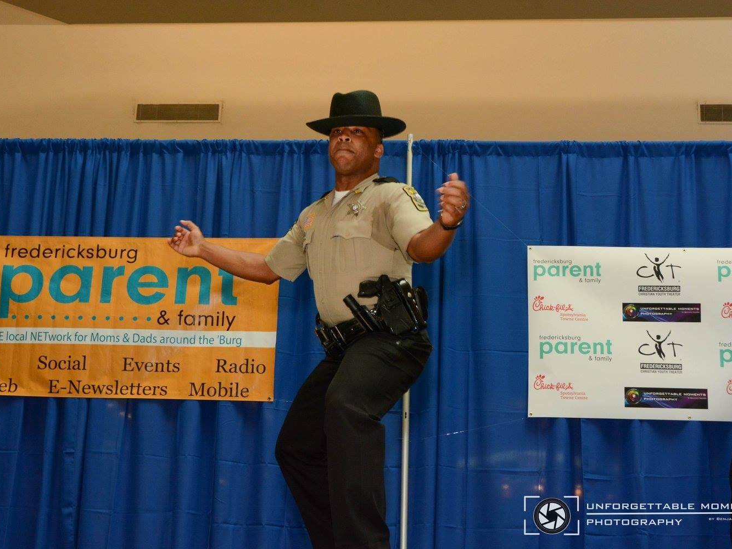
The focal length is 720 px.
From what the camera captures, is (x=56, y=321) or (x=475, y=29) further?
(x=475, y=29)

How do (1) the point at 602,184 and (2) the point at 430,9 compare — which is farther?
(2) the point at 430,9

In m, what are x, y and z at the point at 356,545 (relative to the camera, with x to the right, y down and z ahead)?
(-0.03, 0.83, 2.18)

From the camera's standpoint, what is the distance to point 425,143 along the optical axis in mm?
3738

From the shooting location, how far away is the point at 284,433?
2.67 m

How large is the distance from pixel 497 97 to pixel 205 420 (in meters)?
2.53

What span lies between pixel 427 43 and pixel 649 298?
6.85 ft

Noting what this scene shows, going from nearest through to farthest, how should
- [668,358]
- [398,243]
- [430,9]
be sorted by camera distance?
[398,243], [668,358], [430,9]

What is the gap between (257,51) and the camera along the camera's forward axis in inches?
178

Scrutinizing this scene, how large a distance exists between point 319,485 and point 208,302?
1344 mm

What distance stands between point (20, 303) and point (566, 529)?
9.70 feet

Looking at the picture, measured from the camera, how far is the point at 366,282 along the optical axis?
2.53m

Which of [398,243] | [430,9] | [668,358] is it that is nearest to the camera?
[398,243]

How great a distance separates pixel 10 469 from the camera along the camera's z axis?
3599mm

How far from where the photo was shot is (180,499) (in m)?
3.47

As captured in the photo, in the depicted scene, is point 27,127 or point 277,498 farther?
point 27,127

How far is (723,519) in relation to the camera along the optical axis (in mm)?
3341

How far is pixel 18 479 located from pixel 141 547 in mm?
733

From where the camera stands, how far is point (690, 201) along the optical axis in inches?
142

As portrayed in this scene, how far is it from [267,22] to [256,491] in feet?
9.34

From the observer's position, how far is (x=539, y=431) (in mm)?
3480

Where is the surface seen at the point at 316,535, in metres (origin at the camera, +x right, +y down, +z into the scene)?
(-0.18, 0.95, 2.60)

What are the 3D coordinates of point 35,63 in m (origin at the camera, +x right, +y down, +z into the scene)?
(-2.12, -1.35, 4.61)
